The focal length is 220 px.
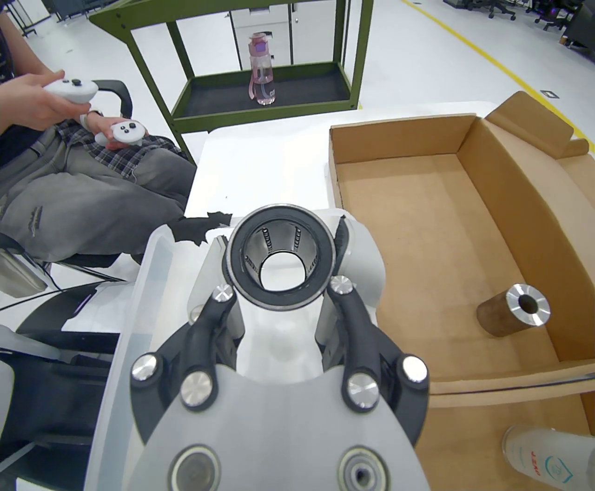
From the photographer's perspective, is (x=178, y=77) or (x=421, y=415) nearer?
(x=421, y=415)

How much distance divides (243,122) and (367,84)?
54.22 inches

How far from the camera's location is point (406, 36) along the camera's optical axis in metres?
2.119

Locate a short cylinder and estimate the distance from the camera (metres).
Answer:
[513,308], 0.177 metres

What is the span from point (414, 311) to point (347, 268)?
18.9cm

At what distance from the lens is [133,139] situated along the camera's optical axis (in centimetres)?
50.2

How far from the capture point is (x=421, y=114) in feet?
1.341

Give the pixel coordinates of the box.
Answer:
(418,209)

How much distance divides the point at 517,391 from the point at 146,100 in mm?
2563

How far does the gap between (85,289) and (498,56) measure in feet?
10.847

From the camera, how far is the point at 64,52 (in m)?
2.970

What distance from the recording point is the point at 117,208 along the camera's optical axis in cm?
44.4

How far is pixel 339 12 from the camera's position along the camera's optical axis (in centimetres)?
78.3

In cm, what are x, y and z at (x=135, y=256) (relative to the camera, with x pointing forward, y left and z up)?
(80.0, 55.9, -7.6)

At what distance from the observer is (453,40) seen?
201.9cm

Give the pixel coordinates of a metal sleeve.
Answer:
[282, 297]

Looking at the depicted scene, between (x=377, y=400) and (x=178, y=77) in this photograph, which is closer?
(x=377, y=400)

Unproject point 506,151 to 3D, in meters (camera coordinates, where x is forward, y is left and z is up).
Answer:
(0.252, -0.270, 0.103)

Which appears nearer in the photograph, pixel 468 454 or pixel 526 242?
pixel 468 454

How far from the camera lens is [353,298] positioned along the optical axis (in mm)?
85
